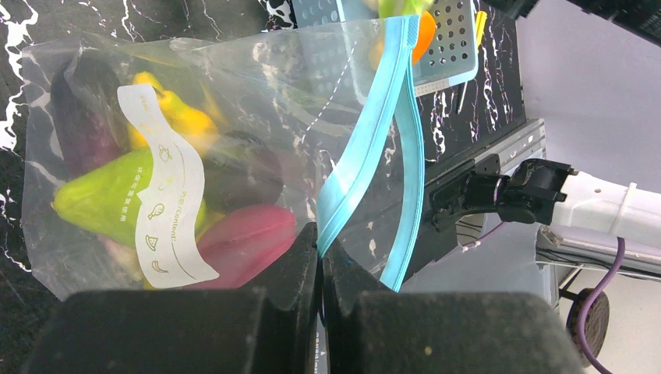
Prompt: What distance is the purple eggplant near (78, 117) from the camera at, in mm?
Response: Around 241 millimeters.

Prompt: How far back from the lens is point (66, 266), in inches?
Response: Around 9.9 inches.

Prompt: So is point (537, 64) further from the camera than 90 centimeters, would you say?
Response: No.

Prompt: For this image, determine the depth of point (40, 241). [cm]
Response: Around 25.1 centimeters.

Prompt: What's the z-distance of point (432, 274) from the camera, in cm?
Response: Around 55.3 centimeters.

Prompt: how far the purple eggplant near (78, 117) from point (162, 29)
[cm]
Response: Around 10.5 centimeters.

